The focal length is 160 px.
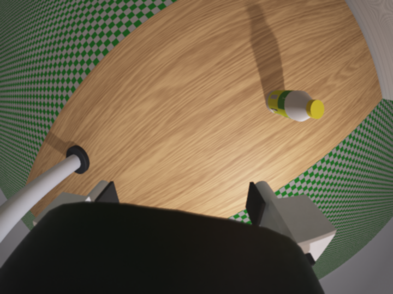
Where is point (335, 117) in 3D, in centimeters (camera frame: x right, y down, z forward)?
(40.6, -8.7, 34.4)

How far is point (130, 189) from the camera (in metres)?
0.434

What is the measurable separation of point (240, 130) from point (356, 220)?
2.776 m

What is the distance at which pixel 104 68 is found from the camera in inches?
12.84

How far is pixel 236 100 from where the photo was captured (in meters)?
0.347

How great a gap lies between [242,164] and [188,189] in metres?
0.157

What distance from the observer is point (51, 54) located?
0.843 metres

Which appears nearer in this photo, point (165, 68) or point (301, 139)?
point (165, 68)

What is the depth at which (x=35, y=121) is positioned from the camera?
104.2cm

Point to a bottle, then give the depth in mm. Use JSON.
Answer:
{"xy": [294, 105], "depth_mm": 229}

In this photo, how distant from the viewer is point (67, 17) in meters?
0.737

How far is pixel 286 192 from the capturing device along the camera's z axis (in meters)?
1.193

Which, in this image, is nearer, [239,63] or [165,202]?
[239,63]

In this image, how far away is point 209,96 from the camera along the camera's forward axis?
34.7 cm

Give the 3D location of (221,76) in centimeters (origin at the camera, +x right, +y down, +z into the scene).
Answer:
(5.5, -15.6, 33.1)

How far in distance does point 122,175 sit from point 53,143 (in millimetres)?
293

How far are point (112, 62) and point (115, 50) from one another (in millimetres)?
32

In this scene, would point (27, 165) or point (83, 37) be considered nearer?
point (83, 37)
